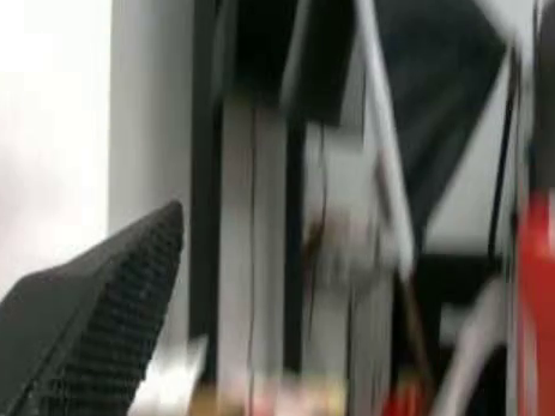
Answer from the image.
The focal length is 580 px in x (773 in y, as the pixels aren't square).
Prompt: What's the distance from my viewpoint to the surface at (156, 25) (inches)? Just the number.
Response: 37.9

Prompt: What's the distance from my viewpoint to the surface at (386, 76) (inches)? Just the number.
Response: 49.6

Prompt: What's the distance from my viewpoint to the surface at (179, 373) (inches)? Just the number.
Response: 40.3

Prompt: What's the distance from my viewpoint to the surface at (7, 206) (inches)? Just the number.
Response: 36.6

Prompt: What's the distance from my viewpoint to the surface at (338, 300) (inches)? Just the number.
Response: 72.0

Prompt: What's the distance from my viewpoint to the surface at (97, 318) (inches)? Just the number.
Response: 3.5

